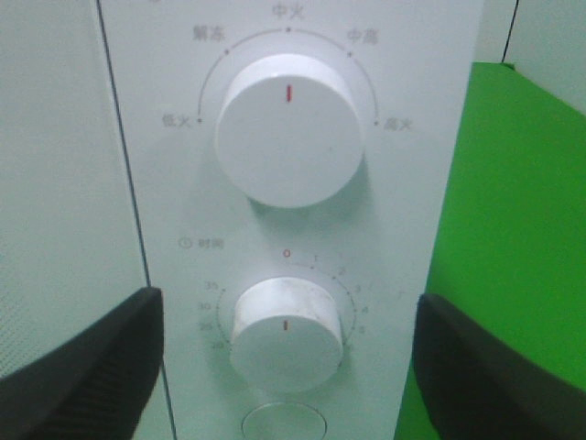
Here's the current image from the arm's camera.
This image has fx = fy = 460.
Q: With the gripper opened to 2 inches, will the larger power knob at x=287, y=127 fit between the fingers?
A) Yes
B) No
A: A) Yes
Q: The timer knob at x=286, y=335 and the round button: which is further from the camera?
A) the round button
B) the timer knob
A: A) the round button
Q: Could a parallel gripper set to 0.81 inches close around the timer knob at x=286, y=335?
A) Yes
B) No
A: B) No
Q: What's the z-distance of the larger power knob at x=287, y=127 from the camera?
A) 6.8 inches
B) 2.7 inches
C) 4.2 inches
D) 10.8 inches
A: C) 4.2 inches
